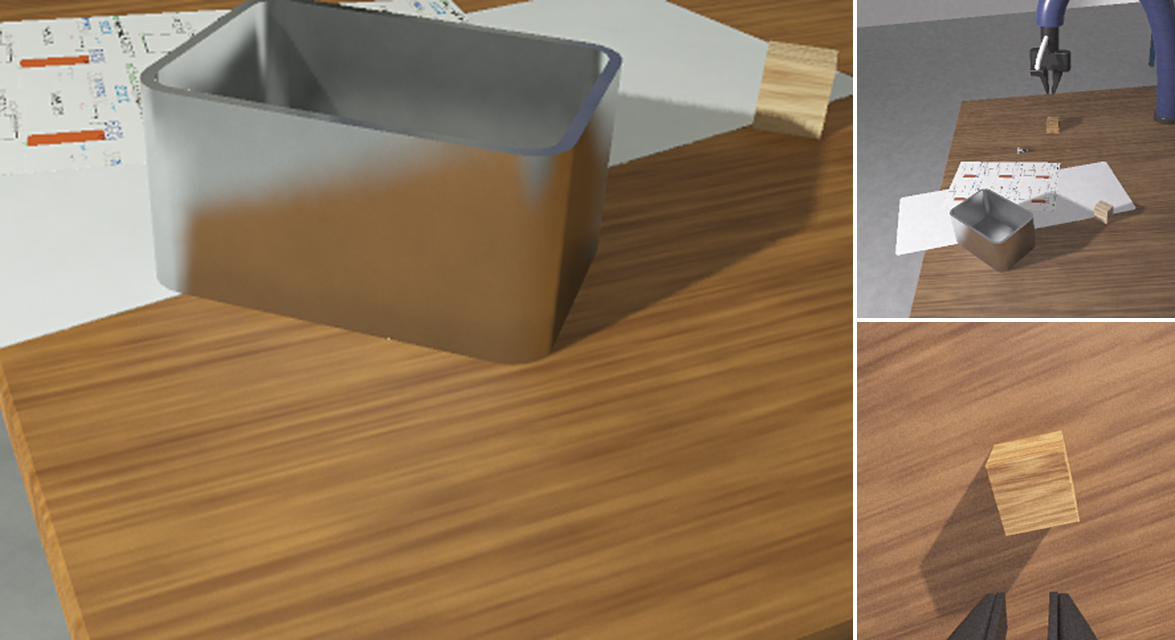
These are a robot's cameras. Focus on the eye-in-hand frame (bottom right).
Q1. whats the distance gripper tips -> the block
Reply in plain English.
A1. roughly 0.093 m

